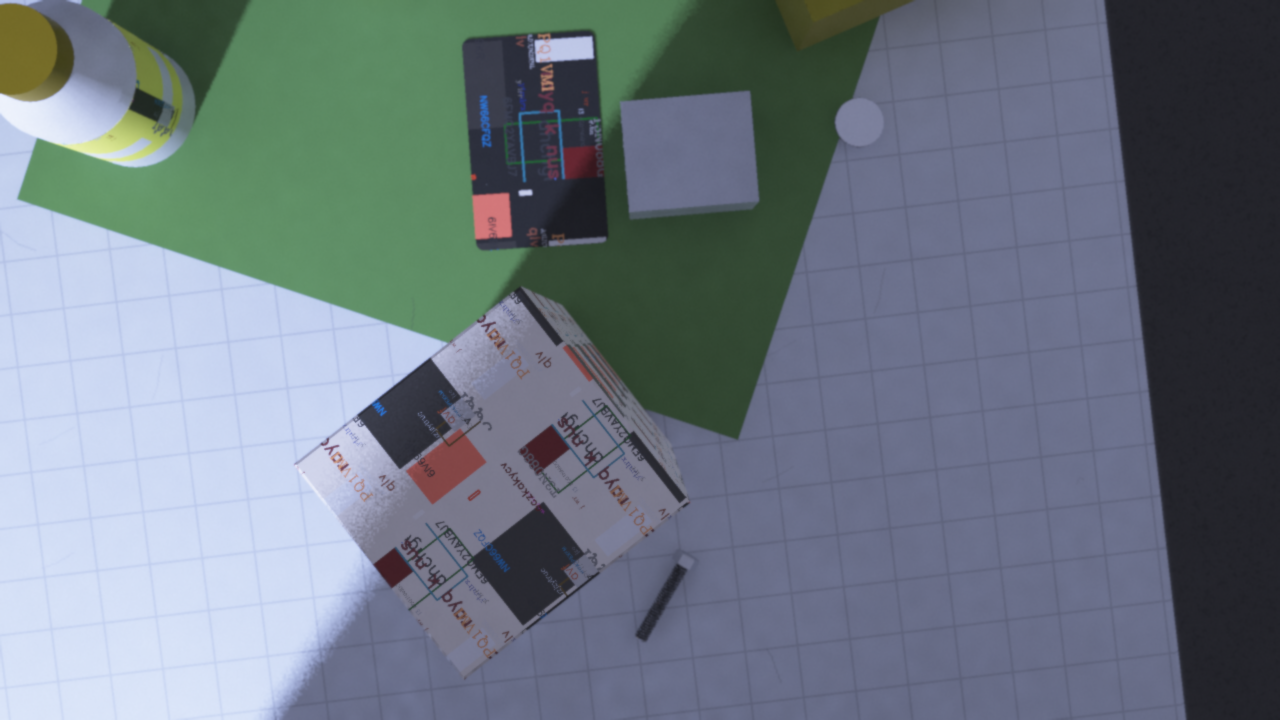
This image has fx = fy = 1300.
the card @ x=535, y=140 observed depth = 20.8 in
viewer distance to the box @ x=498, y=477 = 13.3 in
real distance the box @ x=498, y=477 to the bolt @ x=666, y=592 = 8.0 in
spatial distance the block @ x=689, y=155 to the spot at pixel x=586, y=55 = 2.7 in
